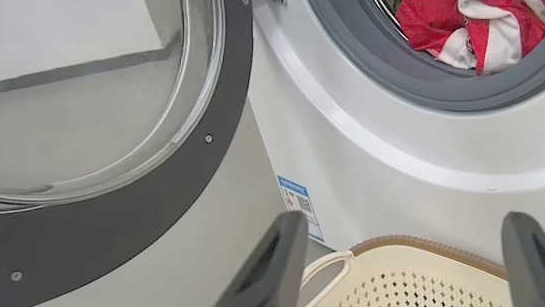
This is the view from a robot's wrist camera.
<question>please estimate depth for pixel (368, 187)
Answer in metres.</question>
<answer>Roughly 0.582 m.</answer>
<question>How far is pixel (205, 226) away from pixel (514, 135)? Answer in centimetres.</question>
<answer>Somewhere around 64.6 cm.</answer>
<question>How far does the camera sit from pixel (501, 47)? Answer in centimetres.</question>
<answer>Its depth is about 44.1 cm.</answer>
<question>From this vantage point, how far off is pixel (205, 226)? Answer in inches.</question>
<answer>36.9 in or so.</answer>
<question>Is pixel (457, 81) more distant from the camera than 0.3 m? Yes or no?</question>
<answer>yes</answer>
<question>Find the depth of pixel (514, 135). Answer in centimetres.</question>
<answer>Depth: 40.4 cm.</answer>
